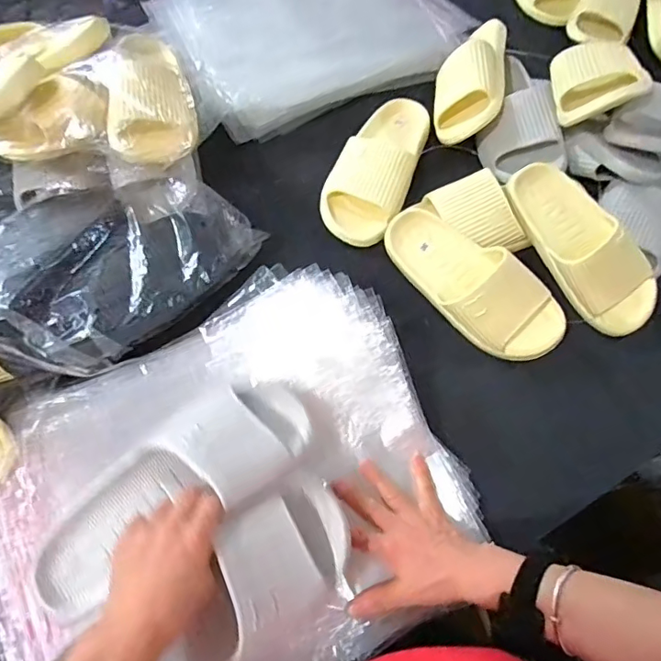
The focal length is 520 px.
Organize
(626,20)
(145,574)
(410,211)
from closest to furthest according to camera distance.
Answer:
1. (145,574)
2. (410,211)
3. (626,20)

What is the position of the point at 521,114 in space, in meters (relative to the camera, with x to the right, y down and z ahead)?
(0.263, -0.297, 0.714)

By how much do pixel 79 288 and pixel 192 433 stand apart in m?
0.204

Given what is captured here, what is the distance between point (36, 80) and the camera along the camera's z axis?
2.000 ft

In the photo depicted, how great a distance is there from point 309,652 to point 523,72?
82.6cm

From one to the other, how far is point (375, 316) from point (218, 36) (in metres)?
0.554

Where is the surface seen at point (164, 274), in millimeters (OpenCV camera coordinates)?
(-180, -61, 565)

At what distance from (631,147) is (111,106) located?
2.137 ft

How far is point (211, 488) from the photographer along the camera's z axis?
0.418 metres

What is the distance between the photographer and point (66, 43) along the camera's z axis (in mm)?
623

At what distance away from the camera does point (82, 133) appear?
576 mm

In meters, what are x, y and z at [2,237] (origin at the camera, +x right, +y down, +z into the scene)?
(-0.355, -0.101, 0.562)

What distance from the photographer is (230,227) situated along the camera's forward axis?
2.127 feet

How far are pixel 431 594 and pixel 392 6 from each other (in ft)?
2.919

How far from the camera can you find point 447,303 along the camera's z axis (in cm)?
62.5

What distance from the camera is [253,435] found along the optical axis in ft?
1.544

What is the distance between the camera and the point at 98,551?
1.448 feet

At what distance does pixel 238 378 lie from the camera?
1.770ft

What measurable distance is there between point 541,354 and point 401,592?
0.311m

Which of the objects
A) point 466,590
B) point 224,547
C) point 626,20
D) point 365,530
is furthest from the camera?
point 626,20

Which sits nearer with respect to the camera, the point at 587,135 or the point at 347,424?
the point at 347,424

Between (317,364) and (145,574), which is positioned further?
(317,364)

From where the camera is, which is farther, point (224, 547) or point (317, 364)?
point (317, 364)
